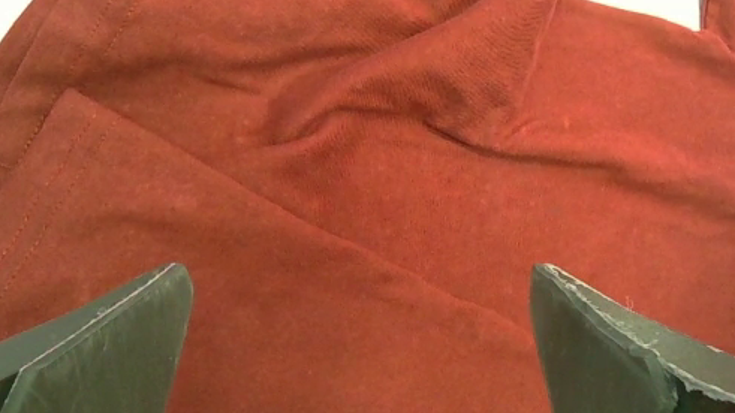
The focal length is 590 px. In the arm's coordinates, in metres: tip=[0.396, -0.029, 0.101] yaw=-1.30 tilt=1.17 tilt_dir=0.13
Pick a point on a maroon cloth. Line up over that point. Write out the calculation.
Maroon cloth: pixel (288, 87)
Spot straight below the gripper: (293, 307)
Gap right in the picture ≈ -0.008 m
Gap up in the picture ≈ 0.089 m
Picture right, in the arm's axes = (cos(yaw), sin(yaw)) = (cos(-1.30), sin(-1.30)) = (0.267, -0.964)
Picture up, in the arm's axes = (-sin(yaw), cos(yaw)) = (0.964, 0.267)
Move = gap right * picture right + gap up * picture up = -0.008 * (0.267, -0.964) + 0.089 * (0.964, 0.267) = (0.084, 0.031) m
New position = tip + move = (0.396, -0.029) + (0.084, 0.031) = (0.480, 0.002) m
Length of the move = sqrt(0.084^2 + 0.031^2) = 0.090 m
Lined up before the move (within 0.02 m)? 0.090 >= 0.02, so no
